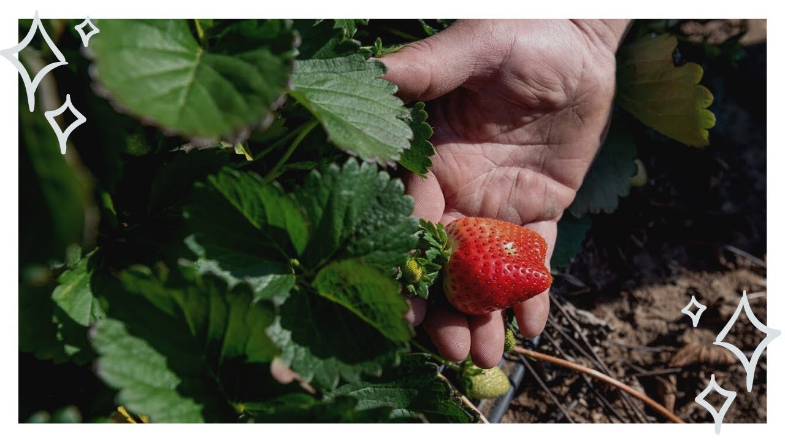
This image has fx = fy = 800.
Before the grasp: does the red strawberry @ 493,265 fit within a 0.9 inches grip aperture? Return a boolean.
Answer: False
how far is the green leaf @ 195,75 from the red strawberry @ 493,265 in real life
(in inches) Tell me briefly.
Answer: About 7.1 inches apart.
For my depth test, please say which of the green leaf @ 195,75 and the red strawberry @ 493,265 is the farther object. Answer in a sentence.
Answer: The red strawberry, it's more distant.
